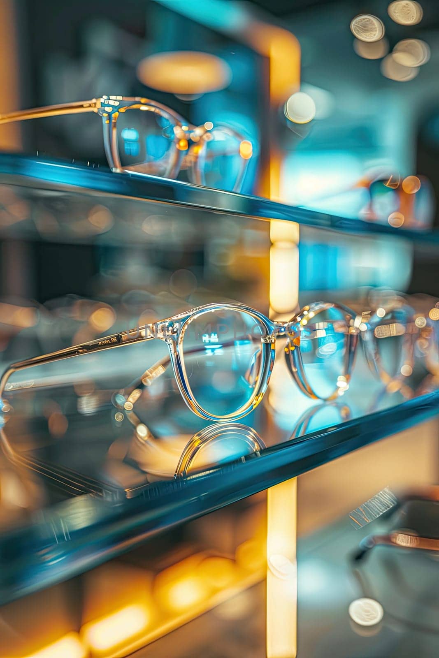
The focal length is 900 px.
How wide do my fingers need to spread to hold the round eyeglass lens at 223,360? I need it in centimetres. about 4 centimetres
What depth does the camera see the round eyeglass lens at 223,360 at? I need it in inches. about 14 inches
